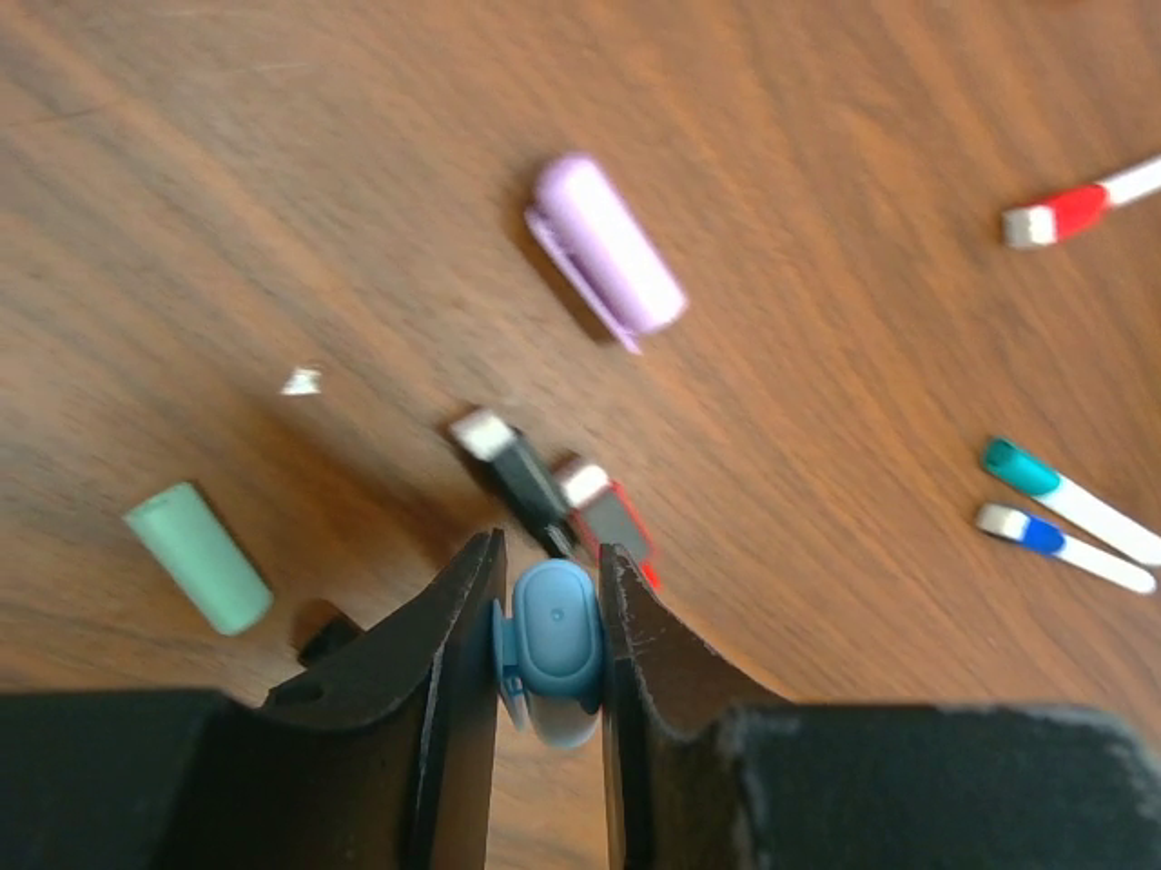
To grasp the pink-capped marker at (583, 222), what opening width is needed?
approximately 1.9 centimeters
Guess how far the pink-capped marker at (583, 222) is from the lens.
approximately 14.7 centimeters
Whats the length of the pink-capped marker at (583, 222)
approximately 4.1 centimeters
